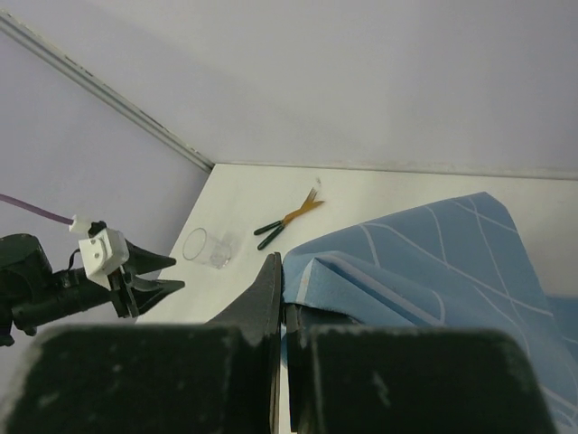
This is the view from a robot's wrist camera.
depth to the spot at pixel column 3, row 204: 81.1 centimetres
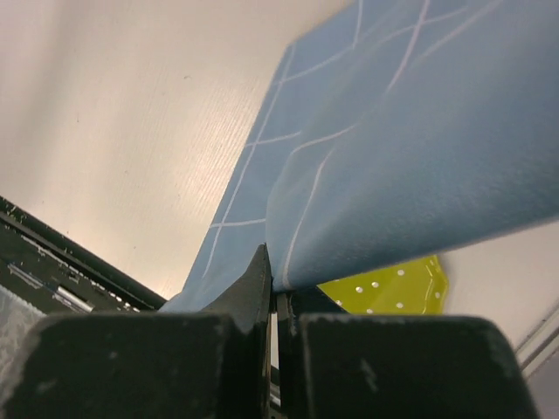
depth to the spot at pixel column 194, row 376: 3.1 centimetres
